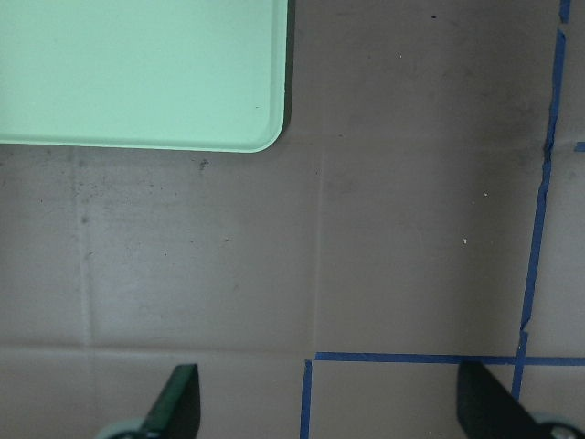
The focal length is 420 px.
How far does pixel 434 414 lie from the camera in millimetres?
491

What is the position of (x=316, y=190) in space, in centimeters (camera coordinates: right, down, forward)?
(2.4, -3.1, 44.1)

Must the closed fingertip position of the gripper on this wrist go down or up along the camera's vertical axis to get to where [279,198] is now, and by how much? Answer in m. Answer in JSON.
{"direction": "up", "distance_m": 0.081}

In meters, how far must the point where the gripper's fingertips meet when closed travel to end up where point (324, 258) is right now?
0.296

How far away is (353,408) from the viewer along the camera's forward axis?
488 mm

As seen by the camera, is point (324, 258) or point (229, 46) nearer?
point (229, 46)

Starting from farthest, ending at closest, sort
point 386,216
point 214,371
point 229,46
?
1. point 214,371
2. point 386,216
3. point 229,46

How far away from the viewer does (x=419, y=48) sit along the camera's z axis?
41.6 cm

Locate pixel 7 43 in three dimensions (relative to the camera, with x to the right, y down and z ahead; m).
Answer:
(-0.277, -0.172, 0.408)

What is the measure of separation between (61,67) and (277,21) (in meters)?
0.215

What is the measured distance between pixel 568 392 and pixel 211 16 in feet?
1.858

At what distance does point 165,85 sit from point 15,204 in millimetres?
202

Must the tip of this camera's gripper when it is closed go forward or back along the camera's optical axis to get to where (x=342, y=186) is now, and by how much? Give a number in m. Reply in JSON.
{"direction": "forward", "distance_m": 0.280}

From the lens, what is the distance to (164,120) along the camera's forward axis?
1.397 ft

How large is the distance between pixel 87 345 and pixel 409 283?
14.22 inches

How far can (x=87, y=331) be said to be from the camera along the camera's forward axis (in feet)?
1.533

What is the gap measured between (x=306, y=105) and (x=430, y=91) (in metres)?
0.124

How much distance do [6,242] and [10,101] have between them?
0.146m

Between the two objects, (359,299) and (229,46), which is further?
(359,299)

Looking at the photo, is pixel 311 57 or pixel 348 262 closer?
pixel 311 57

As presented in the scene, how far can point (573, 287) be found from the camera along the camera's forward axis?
18.24 inches

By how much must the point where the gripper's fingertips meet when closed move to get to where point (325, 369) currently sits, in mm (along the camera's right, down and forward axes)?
(24, 109, 318)

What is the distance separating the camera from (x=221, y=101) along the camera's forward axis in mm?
423

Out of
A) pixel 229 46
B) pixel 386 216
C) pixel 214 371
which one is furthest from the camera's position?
pixel 214 371

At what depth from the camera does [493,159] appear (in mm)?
437

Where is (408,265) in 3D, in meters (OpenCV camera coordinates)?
(0.123, 0.048, 0.457)

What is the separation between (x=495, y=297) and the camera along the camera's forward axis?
0.465 meters
